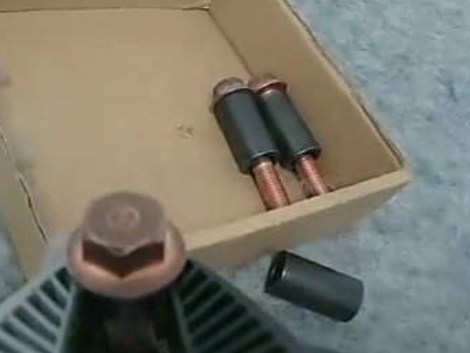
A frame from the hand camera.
The width of the smooth black cylindrical sleeve near (302, 282) is 1.7 centimeters.
At its longest, the smooth black cylindrical sleeve near (302, 282) measures roughly 3.6 centimeters.
The photo places the smooth black cylindrical sleeve near (302, 282) at a depth of 22.9 centimeters.
